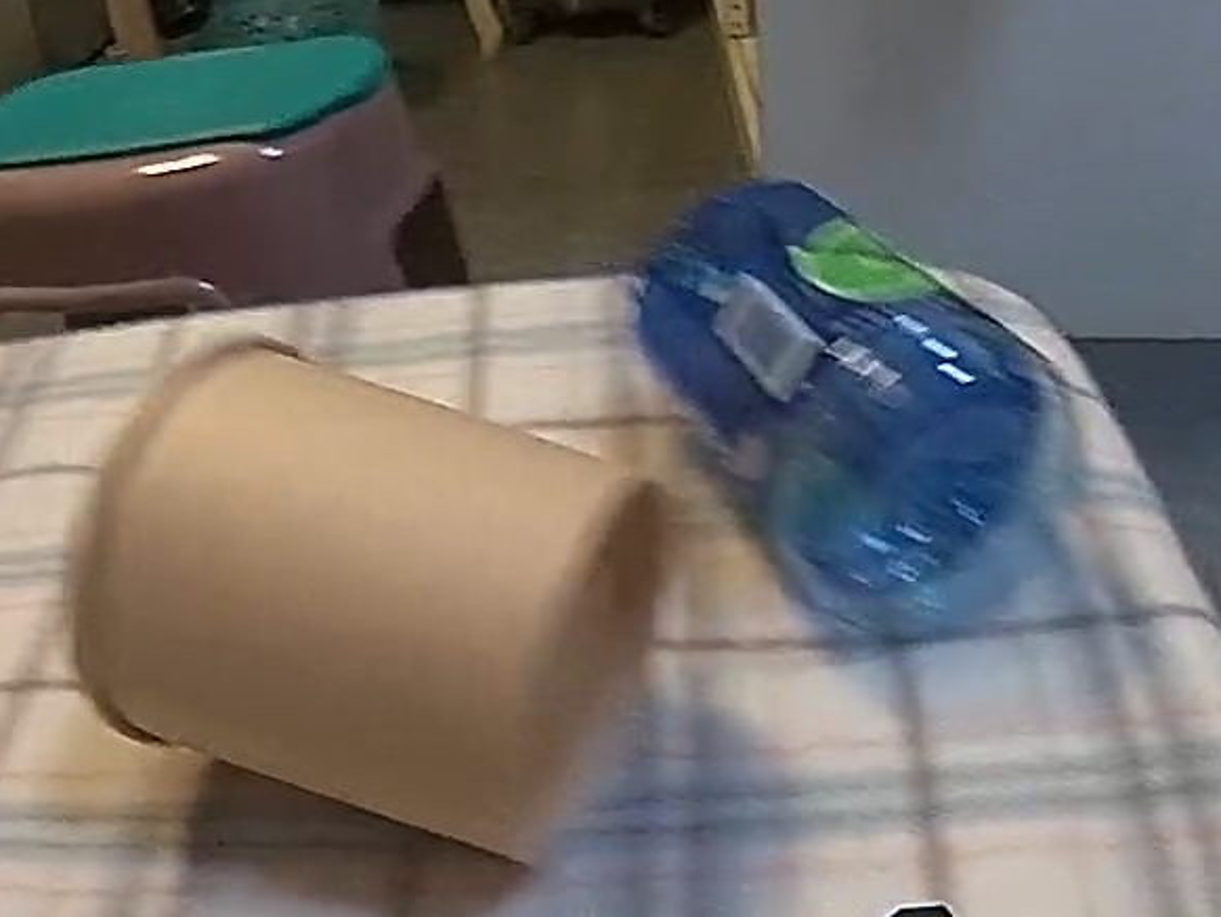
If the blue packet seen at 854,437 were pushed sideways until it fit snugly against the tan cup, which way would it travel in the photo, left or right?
Left.
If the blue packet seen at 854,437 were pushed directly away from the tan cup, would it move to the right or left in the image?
Right.
